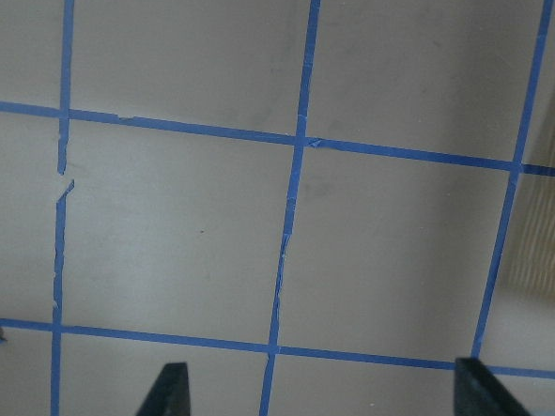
Seen from the camera, pixel <63, 122> lies at a depth of 46 centimeters.
Pixel <23, 231> lies at a distance from pixel <348, 60> of about 39 centimeters.
The estimated depth of pixel <97, 184> from the camera is 47 centimeters.
The range from the camera to pixel <269, 368> is 51 centimeters.
Pixel <348, 60> is at a depth of 45 centimeters.
In this image, the depth of pixel <501, 285> is roughly 49 centimeters.
